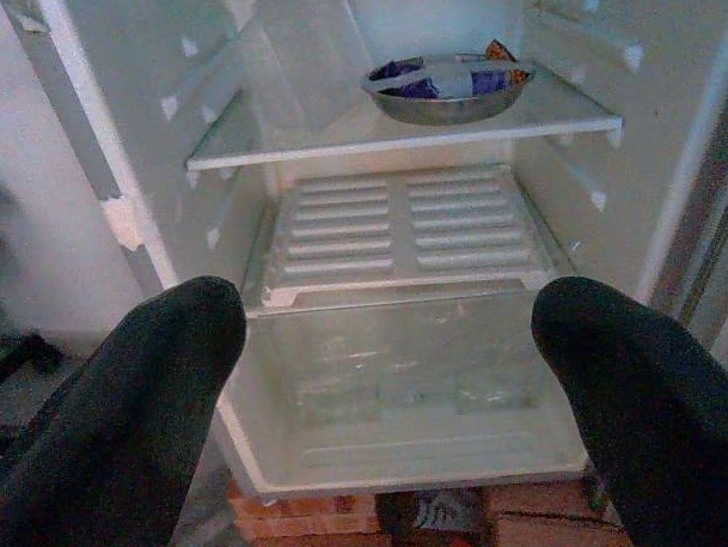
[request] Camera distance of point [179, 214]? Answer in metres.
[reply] around 0.404 metres
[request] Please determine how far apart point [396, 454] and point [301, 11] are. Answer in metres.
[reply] around 0.523 metres
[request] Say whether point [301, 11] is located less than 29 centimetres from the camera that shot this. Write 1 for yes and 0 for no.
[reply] 0
